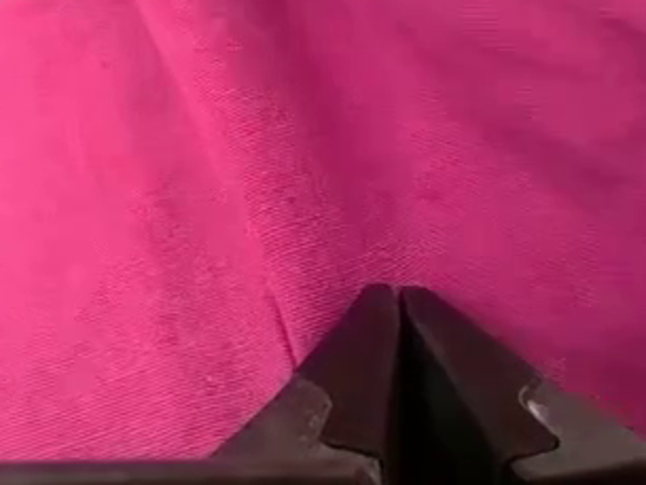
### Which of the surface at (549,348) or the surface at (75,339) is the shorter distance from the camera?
surface at (549,348)

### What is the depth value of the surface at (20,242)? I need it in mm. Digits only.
148

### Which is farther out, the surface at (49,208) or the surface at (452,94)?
surface at (49,208)

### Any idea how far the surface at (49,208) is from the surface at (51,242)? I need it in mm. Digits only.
8

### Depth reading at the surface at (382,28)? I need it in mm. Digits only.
130

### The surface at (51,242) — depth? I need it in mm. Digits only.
145

